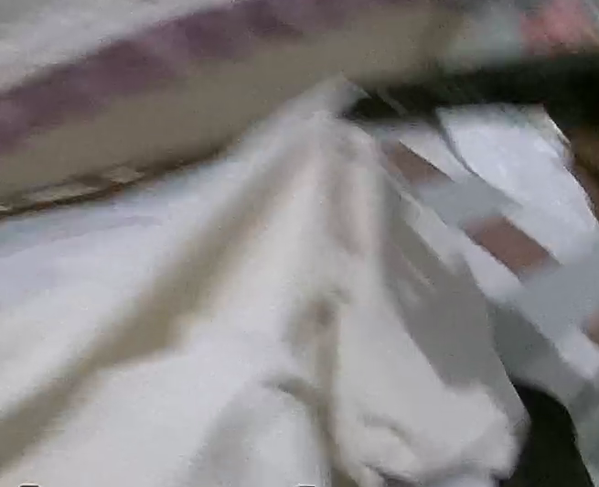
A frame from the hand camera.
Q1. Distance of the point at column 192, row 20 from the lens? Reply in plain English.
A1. The z-distance from the camera to the point at column 192, row 20 is 485 millimetres.

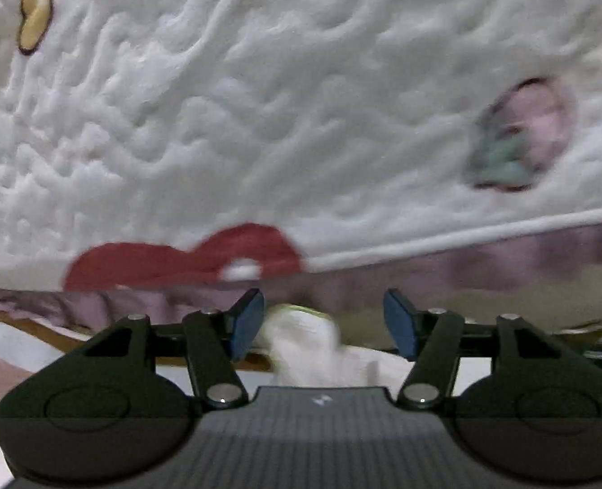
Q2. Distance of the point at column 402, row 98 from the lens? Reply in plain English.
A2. The z-distance from the camera to the point at column 402, row 98 is 145 millimetres.

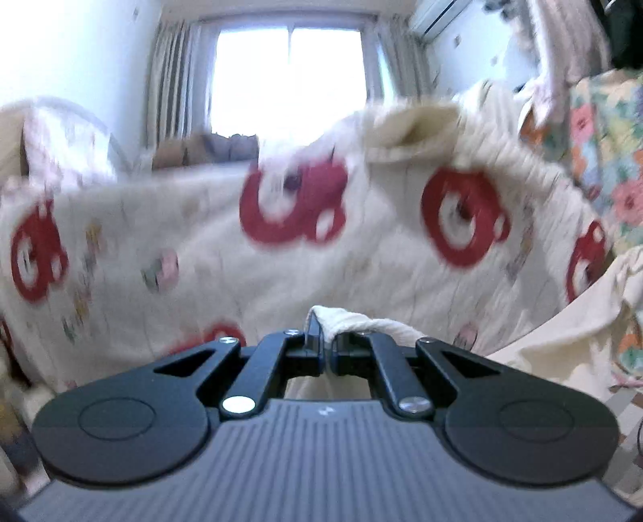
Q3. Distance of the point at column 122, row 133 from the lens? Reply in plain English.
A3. The z-distance from the camera to the point at column 122, row 133 is 1618 millimetres.

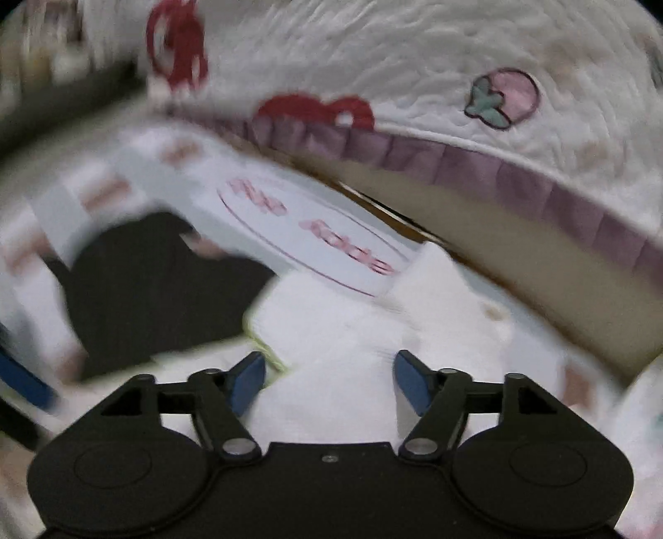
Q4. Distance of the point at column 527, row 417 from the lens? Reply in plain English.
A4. The z-distance from the camera to the point at column 527, row 417 is 62 millimetres.

